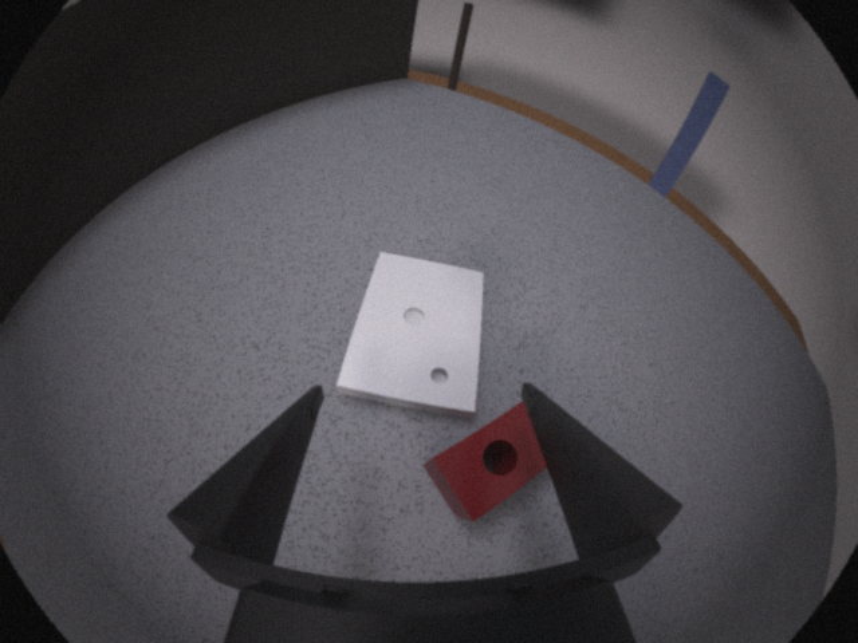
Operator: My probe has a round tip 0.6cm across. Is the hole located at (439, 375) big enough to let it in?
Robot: yes
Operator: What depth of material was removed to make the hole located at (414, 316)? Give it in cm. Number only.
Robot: 0.4
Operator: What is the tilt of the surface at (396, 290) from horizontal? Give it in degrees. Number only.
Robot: 0
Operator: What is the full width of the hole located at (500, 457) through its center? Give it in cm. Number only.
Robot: 1.9
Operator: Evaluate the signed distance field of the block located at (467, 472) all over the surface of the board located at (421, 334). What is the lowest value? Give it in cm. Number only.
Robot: 1.1
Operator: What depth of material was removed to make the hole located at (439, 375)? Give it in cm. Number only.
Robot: 0.8
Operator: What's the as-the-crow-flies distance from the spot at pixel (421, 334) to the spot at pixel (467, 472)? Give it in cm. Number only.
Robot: 9.7
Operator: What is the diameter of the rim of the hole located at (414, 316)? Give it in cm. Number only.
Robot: 1.5
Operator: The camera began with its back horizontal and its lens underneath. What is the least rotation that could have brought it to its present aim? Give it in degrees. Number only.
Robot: 34
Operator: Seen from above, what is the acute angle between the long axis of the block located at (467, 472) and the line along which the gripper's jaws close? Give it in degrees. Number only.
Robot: 30
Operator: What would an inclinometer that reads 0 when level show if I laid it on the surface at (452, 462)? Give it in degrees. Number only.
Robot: 0
